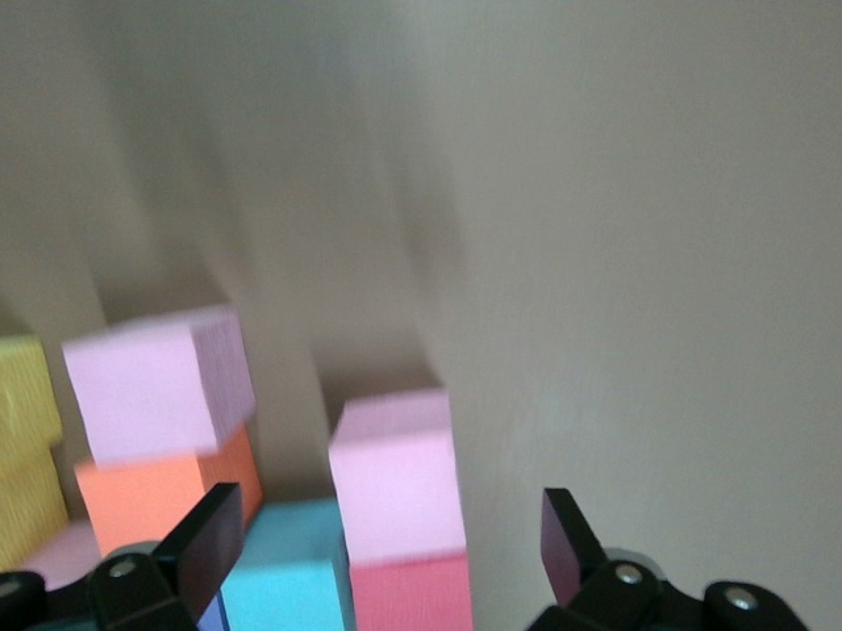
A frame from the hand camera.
Scanning the picture right to left like Arabic text, which would you reach first, the red block at (419,594) or the pale pink block at (69,558)?
The red block.

In image terms, which way, left or right, should the gripper shift to go from the red block at (419,594) over to the yellow block at (30,423)?
Left.

